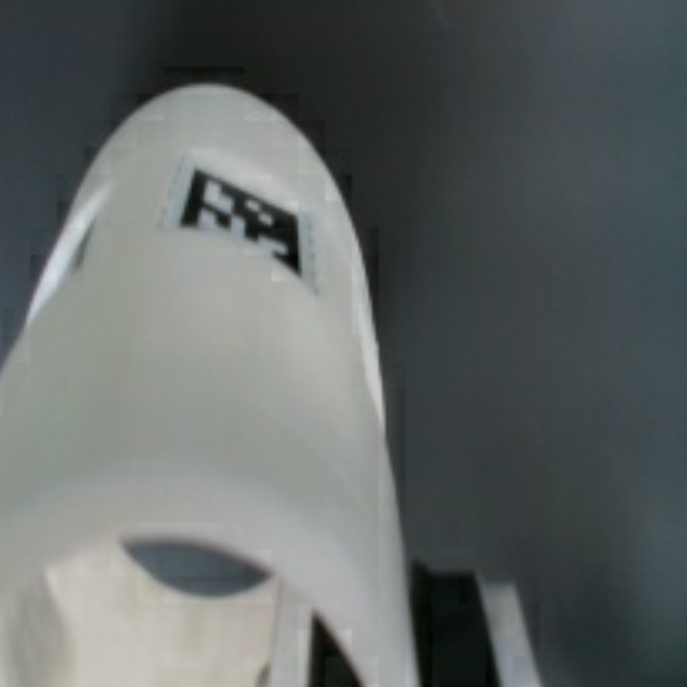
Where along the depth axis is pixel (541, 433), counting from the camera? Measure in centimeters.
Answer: 19.8 centimeters
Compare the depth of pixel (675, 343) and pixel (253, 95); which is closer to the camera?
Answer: Pixel (253, 95)
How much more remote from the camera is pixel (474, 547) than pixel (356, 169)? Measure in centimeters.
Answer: 2.9 centimeters
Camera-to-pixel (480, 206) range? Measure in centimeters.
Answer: 18.0 centimeters
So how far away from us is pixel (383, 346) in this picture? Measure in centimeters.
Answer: 18.4 centimeters
